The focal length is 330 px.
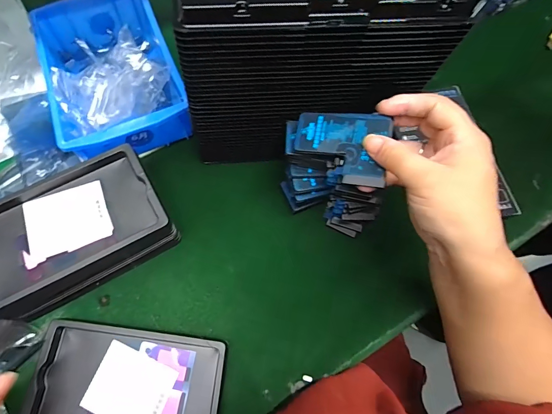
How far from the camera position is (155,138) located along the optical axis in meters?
0.345

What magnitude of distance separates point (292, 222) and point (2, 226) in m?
0.270

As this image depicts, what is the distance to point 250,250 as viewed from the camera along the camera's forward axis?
339 mm

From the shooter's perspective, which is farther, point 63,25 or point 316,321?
point 63,25

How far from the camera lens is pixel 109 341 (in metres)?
0.285

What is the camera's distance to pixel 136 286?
31.3cm

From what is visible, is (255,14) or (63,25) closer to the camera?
(255,14)

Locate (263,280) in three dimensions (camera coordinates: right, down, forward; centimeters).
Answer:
(-1.6, 7.4, 33.0)

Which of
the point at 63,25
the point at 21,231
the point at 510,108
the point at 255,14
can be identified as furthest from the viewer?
the point at 510,108

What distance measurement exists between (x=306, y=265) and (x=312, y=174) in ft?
0.307

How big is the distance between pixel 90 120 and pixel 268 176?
8.23 inches

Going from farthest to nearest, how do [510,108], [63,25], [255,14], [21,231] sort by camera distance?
[510,108] → [63,25] → [21,231] → [255,14]

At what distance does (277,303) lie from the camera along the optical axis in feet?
1.062

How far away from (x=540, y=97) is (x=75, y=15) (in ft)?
1.918

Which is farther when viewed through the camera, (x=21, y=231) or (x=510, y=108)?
(x=510, y=108)

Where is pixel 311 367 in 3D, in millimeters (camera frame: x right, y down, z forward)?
(30, 146, 306)

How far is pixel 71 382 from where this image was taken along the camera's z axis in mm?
272

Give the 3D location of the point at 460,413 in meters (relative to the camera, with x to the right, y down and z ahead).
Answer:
(0.148, 0.169, 0.289)

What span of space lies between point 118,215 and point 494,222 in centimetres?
28.8

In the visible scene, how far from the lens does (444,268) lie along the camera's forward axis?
26.0 centimetres

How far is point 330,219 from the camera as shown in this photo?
35.0 cm

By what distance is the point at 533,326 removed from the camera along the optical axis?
0.267 metres

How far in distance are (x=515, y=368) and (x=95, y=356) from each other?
344mm
